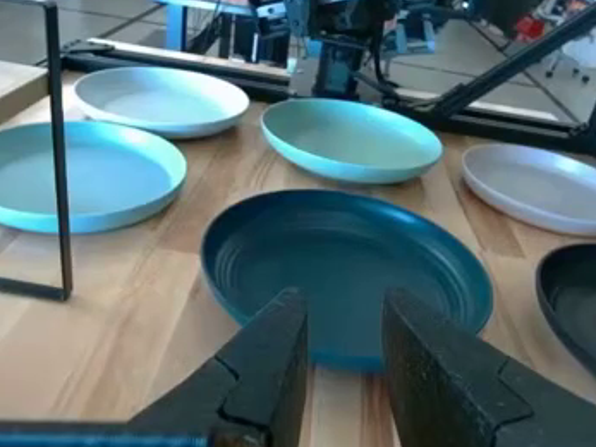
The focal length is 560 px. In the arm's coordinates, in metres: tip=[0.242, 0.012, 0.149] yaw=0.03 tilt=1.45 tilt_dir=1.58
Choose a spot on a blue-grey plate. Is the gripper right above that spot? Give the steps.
Blue-grey plate: at (127, 167)
Spot straight below the gripper: below the image
Offset right in the image ~ -0.154 m
Offset up in the image ~ 0.394 m
Image right, in the arm's axes = (cos(yaw), sin(yaw)) = (cos(0.03), sin(0.03)) = (1.000, 0.030)
Image up, in the arm's axes = (-sin(yaw), cos(yaw)) = (-0.030, 1.000)
Move = offset right * image right + offset up * image up = -0.154 * (1.000, 0.030) + 0.394 * (-0.030, 1.000) = (-0.166, 0.389) m
Target = tip + move = (0.242, 0.012) + (-0.166, 0.389) = (0.076, 0.401) m
Length of the move = sqrt((-0.166)**2 + 0.389**2) = 0.423 m
Lined up (within 0.02 m)? 0.423 >= 0.02, so no
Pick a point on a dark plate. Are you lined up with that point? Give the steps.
Dark plate: at (325, 243)
Spot straight below the gripper: below the image
Offset right in the image ~ 0.028 m
Offset up in the image ~ 0.292 m
Image right, in the arm's axes = (cos(yaw), sin(yaw)) = (cos(0.03), sin(0.03)) = (1.000, 0.030)
Image up, in the arm's axes = (-sin(yaw), cos(yaw)) = (-0.030, 1.000)
Move = offset right * image right + offset up * image up = 0.028 * (1.000, 0.030) + 0.292 * (-0.030, 1.000) = (0.019, 0.293) m
Target = tip + move = (0.242, 0.012) + (0.019, 0.293) = (0.261, 0.305) m
Length of the move = sqrt(0.019**2 + 0.293**2) = 0.294 m
Lined up (within 0.02 m)? 0.294 >= 0.02, so no
